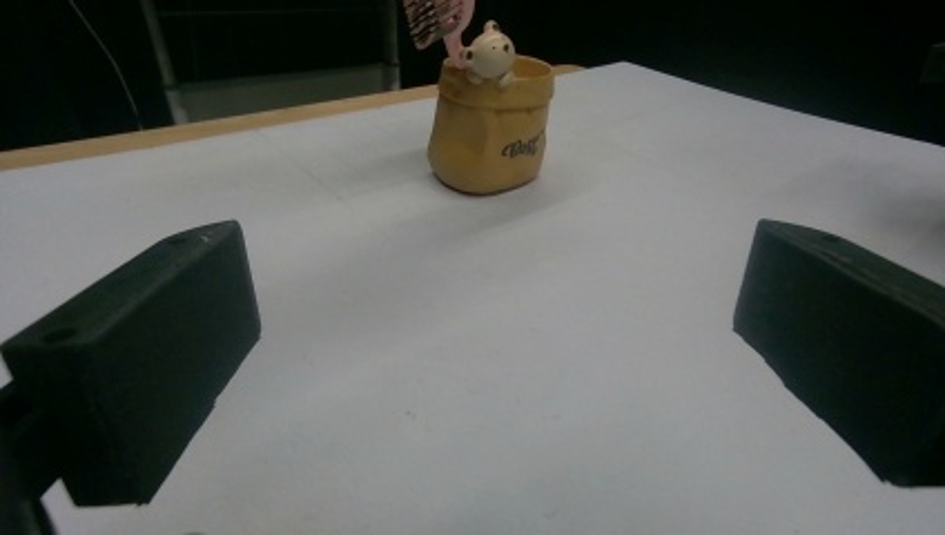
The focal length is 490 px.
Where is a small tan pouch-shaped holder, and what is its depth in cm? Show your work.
Location: (491, 125)
Edge pixels: (479, 195), (496, 81)
Apparent size = √((496 − 479)² + (195 − 81)²) = 115 px
Real size ≈ 7.4 cm
Depth = focal length × real size / apparent size = 490 × 7.4 / 115 = 31.5 cm
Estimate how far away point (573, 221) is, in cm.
31.6
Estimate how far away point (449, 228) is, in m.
0.299
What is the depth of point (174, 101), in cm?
141.2
